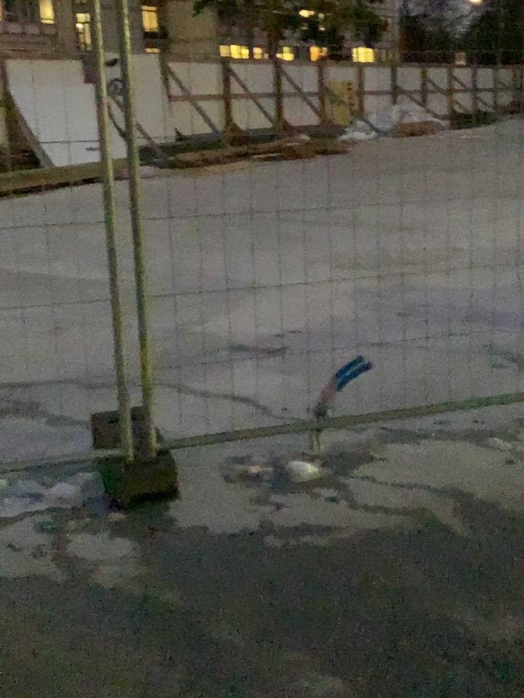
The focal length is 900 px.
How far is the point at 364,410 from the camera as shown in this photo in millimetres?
4250

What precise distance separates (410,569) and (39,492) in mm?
1422

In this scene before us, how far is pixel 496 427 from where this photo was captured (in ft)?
13.1

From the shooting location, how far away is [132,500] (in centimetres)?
342

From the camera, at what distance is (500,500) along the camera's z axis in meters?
3.35

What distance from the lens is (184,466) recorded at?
372 centimetres

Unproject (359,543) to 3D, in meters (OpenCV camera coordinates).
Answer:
(0.33, 0.65, 3.09)

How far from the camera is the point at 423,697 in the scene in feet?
7.73

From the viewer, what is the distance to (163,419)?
162 inches

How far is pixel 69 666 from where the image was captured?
253cm

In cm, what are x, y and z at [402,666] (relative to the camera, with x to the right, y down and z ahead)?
(37, 84, 247)

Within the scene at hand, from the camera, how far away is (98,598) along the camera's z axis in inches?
112

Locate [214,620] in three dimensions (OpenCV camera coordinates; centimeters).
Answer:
(-14, 78, 271)
